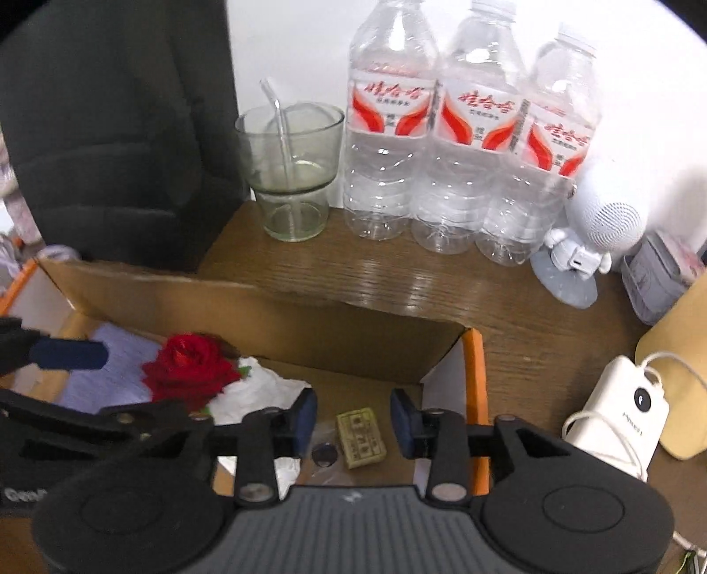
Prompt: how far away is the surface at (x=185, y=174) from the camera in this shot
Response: 20.2 cm

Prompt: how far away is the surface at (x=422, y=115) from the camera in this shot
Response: 18.6 cm

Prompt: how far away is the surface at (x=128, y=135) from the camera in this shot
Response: 15.5 cm

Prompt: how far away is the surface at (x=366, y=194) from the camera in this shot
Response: 25.6 cm

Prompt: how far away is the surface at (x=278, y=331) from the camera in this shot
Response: 18.1 cm

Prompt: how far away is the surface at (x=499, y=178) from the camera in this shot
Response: 21.7 cm

